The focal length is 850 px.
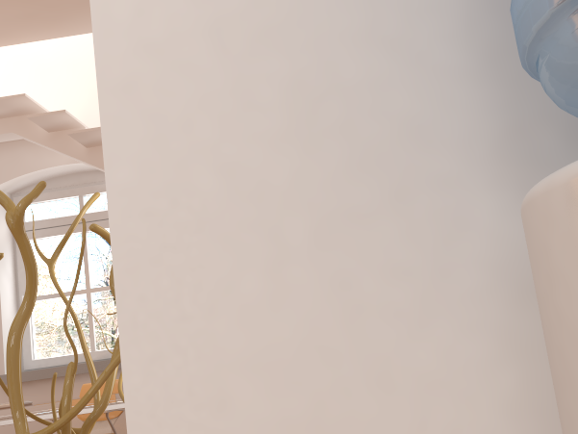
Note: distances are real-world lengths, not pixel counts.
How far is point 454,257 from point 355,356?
13 centimetres

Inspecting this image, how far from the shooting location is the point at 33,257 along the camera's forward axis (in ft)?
3.47

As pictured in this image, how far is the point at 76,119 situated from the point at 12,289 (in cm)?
192

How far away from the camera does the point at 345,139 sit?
2.65ft

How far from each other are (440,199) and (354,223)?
0.27ft

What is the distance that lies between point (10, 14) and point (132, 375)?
566cm

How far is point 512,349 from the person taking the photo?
764 millimetres

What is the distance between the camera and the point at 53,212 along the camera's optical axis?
9.70 m

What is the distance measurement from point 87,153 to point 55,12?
1280mm

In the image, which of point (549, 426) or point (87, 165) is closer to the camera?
point (549, 426)

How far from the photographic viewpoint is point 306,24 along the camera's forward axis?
0.83 m

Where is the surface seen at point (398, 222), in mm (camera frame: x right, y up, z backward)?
(102, -5, -790)

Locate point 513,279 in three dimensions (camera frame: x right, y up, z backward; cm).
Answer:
(20, -6, -77)

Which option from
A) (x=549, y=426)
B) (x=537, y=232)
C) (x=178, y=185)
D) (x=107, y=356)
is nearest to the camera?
(x=537, y=232)

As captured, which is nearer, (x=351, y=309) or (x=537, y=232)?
(x=537, y=232)

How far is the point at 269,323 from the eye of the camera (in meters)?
0.79

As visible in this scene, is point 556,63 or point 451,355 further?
point 451,355

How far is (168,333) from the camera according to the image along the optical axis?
796 mm

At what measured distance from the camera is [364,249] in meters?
0.79

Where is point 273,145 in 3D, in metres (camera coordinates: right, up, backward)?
(-0.01, 0.07, -0.81)

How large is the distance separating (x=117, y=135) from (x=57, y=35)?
5908 millimetres

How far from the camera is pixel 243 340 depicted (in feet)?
2.59

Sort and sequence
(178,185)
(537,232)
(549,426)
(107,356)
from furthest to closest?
(107,356) > (178,185) > (549,426) > (537,232)
